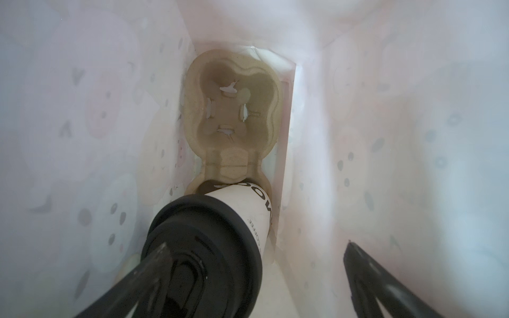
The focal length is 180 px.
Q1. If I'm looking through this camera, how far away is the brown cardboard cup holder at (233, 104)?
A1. 0.215 meters

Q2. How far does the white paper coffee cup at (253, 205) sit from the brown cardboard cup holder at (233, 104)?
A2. 0.117 meters

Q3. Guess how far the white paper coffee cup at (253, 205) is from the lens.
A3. 0.155 meters

